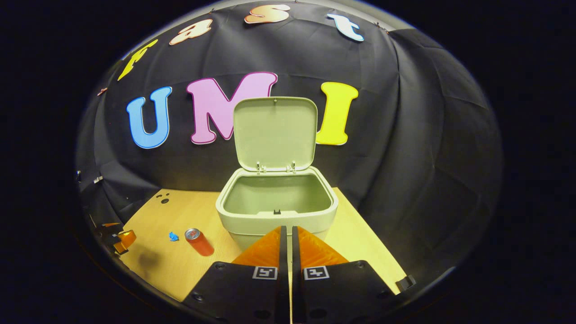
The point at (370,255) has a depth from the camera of 12.0 in.
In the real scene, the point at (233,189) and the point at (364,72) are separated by 26.1 in, point to point.
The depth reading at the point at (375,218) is 25.8 in.
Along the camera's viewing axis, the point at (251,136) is 12.2 in out.
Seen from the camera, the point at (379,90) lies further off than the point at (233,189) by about 6.5 in.
